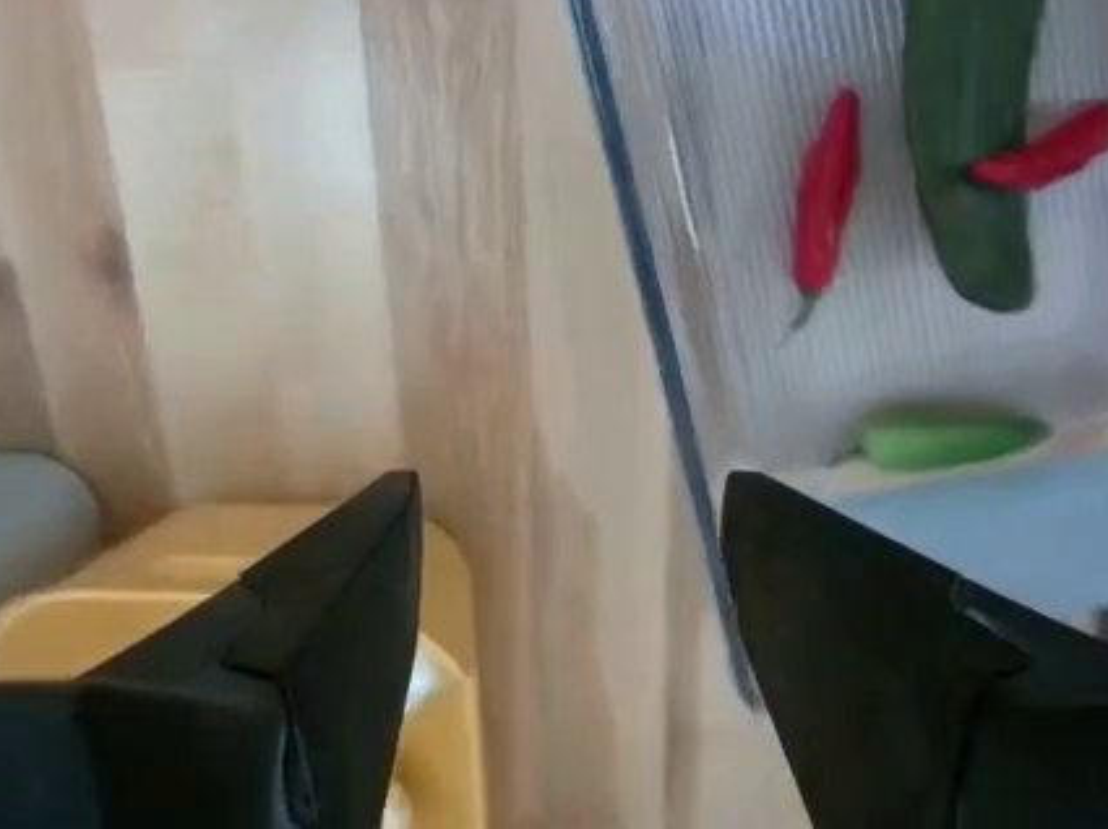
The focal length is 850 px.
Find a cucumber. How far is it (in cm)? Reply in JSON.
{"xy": [971, 71], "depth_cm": 20.4}
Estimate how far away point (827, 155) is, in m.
0.241
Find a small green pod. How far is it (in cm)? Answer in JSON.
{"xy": [950, 441], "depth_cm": 25.6}
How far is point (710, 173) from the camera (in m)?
0.253
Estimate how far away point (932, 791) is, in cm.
6.4
